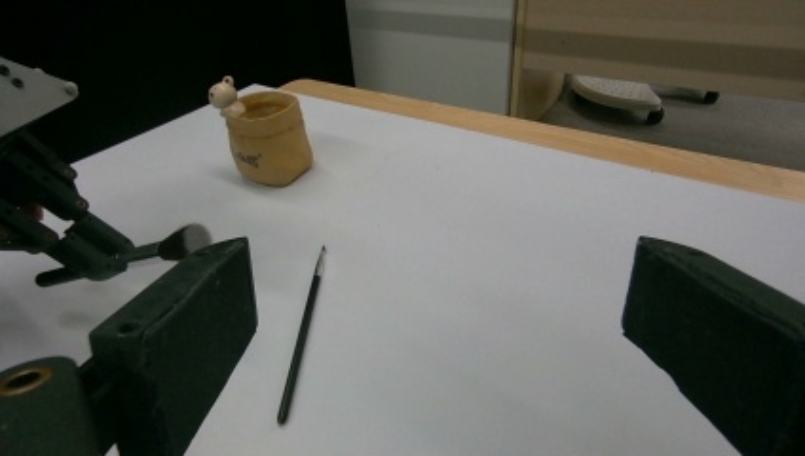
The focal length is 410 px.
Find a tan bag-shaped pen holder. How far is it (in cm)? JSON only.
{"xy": [272, 154], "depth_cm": 40.6}
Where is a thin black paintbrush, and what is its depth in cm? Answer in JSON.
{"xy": [319, 263], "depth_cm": 32.9}
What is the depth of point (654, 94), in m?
1.690
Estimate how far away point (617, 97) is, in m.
1.689
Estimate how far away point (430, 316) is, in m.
0.281
